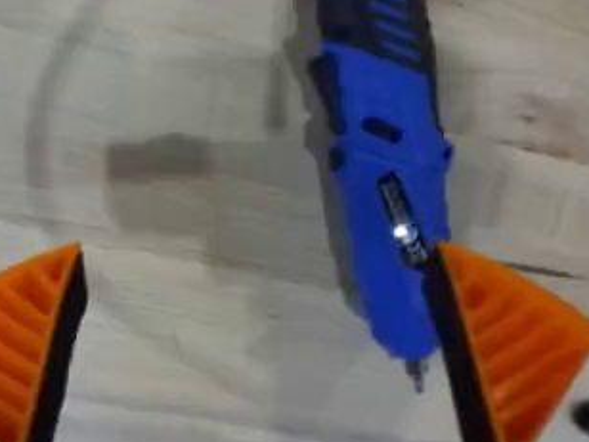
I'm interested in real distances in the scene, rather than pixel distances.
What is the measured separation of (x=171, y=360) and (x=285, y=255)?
8.3 centimetres

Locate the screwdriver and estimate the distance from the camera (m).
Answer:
[370, 94], 0.297 m

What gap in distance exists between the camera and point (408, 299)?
320mm

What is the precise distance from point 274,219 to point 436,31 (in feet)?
0.381

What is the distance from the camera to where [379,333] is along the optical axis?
332 mm

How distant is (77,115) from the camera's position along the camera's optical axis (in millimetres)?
319

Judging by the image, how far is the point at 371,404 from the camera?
1.266ft

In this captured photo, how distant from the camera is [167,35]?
12.38 inches

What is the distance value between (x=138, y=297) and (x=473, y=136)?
183 mm

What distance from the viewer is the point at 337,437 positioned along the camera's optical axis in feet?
1.278

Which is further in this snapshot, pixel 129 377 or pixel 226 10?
pixel 129 377

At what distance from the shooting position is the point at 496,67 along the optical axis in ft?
1.114

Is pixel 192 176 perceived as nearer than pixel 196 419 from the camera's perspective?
Yes

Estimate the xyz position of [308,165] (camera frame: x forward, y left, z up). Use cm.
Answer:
(34.0, -0.7, 2.7)

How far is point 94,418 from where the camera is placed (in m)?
0.366

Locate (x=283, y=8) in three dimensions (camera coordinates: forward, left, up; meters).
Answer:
(0.318, 0.005, 0.096)

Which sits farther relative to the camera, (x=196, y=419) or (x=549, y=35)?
(x=196, y=419)

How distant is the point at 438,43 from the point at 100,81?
0.516 feet
